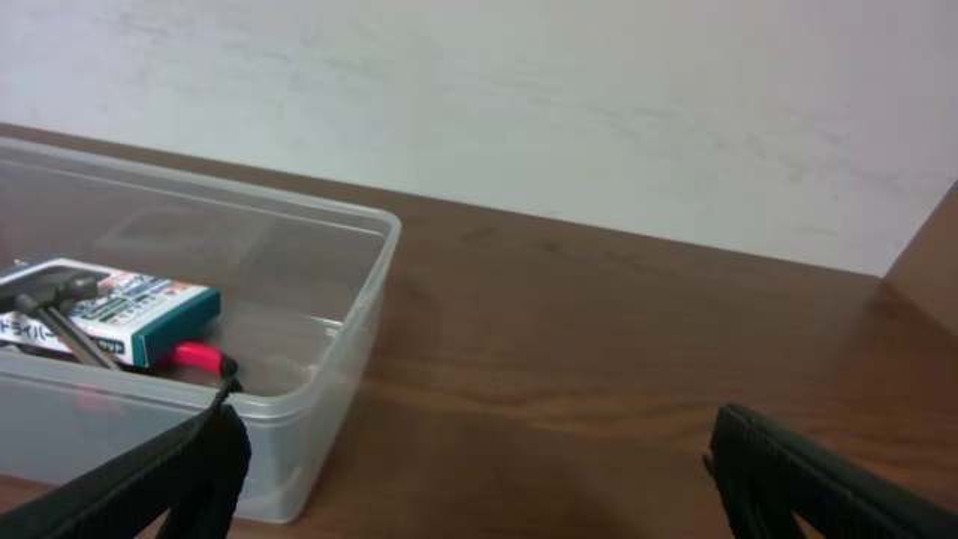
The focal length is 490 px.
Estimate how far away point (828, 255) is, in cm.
62.9
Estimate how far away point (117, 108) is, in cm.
58.3
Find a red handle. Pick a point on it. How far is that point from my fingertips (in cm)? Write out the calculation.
Where the fingertips would meet: pixel (473, 445), depth ~ 9.5 cm
Red handle: pixel (196, 357), depth ~ 30.8 cm
Ahead = object depth - fingertip depth = 30.8 - 9.5 = 21.3 cm
Right of the fingertips ~ -17.7 cm
Down from the fingertips ~ 2.3 cm
Distance = sqrt(ahead**2 + right**2 + down**2) = sqrt(21.3**2 + (-17.7)**2 + 2.3**2) = 27.8 cm
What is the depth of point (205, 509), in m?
0.083
